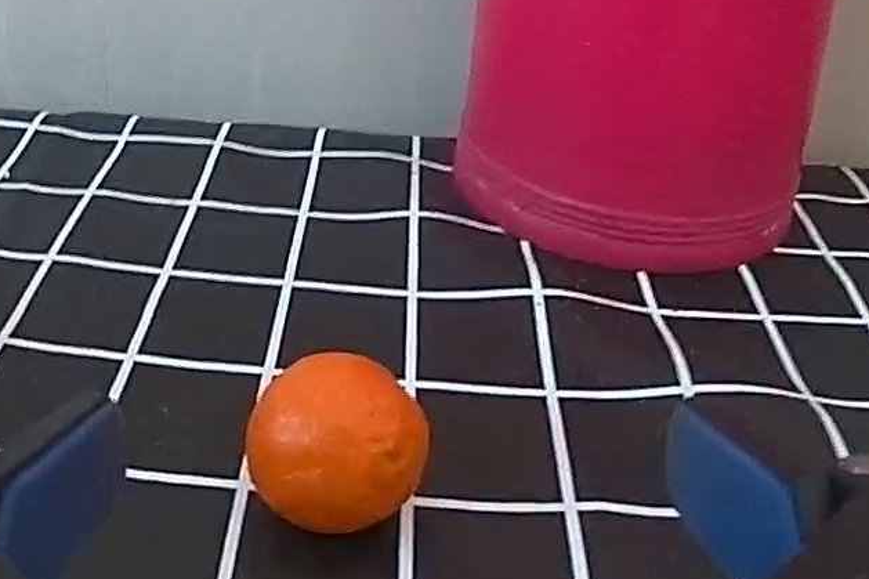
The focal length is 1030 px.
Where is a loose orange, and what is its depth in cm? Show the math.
Position in the image: (339, 442)
Edges: (264, 386), (407, 504)
Span in pixels = √((407 − 264)² + (504 − 386)²) = 185 px
True span ≈ 3.9 cm
Distance = focal length × true span / span in pixels = 1030 × 3.9 / 185 = 21.7 cm
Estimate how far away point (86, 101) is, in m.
0.46
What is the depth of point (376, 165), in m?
0.40
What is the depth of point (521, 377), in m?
0.28
